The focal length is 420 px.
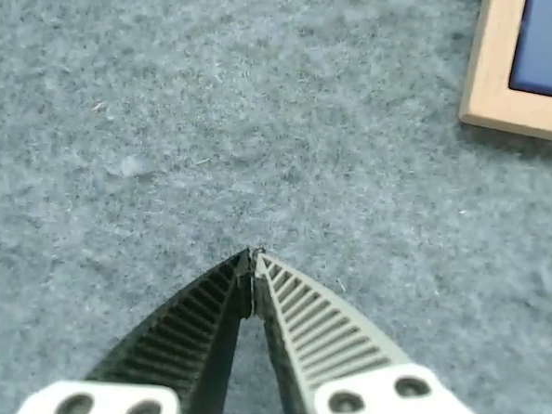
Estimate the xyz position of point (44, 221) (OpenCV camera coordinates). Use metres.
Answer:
(-0.077, 0.005, 0.140)

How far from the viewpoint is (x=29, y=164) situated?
0.142 metres

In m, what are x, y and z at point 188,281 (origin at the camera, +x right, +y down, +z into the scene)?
(-0.028, 0.024, 0.135)

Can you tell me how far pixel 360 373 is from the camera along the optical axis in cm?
8.0

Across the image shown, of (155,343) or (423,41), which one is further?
(423,41)

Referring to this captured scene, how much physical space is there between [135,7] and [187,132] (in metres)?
0.047

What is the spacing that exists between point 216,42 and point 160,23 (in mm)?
21

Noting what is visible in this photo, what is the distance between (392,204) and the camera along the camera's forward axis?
5.16 inches

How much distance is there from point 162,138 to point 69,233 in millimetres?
44

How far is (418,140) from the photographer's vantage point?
13.2 cm

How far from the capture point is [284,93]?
135 millimetres

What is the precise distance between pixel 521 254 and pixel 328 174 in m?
0.062

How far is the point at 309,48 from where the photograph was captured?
136mm

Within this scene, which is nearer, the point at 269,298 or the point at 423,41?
the point at 269,298

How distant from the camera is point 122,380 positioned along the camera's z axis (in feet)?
0.261

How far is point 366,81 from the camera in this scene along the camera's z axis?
0.134 meters

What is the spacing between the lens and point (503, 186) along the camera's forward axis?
0.129m

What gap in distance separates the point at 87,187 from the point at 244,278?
6.3cm

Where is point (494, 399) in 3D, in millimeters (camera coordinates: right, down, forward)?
(64, 57, 125)

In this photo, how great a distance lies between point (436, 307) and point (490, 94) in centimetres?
6.5

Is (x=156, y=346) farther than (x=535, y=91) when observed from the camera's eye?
No
